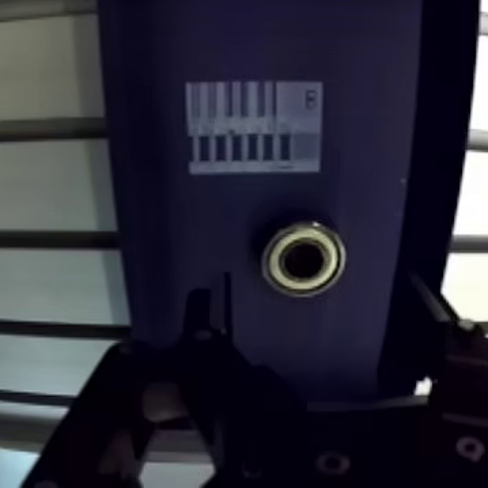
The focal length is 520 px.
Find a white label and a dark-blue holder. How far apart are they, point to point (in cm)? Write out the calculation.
White label: pixel (254, 128), depth ~ 19.2 cm
Dark-blue holder: pixel (385, 140), depth ~ 19.4 cm
Offset across the image ~ 5.1 cm
Depth offset = 19.4 - 19.2 = 0.2 cm
Straight-line distance = sqrt(offset across the image**2 + depth offset**2) = sqrt(5.1**2 + 0.2**2) = 5.1 cm
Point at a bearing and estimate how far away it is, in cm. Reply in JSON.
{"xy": [305, 258], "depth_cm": 21.1}
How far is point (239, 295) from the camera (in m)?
0.226
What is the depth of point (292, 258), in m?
0.209
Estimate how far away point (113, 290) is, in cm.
23.3
